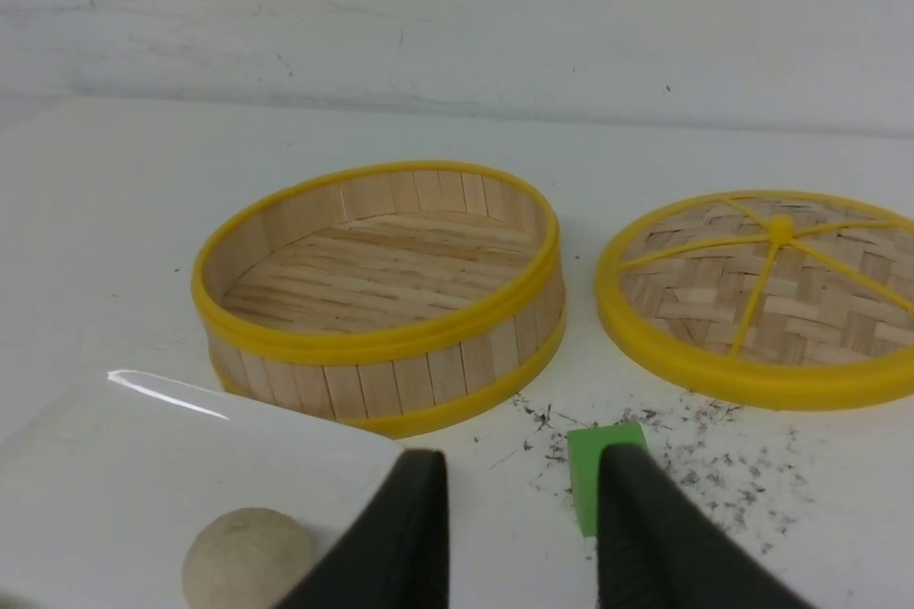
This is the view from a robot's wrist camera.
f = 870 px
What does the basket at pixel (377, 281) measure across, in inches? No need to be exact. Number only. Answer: 8
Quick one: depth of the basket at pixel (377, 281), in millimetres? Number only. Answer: 555
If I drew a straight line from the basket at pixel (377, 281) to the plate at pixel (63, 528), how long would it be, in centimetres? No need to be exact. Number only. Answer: 22
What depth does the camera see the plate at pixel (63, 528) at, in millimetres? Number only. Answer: 427
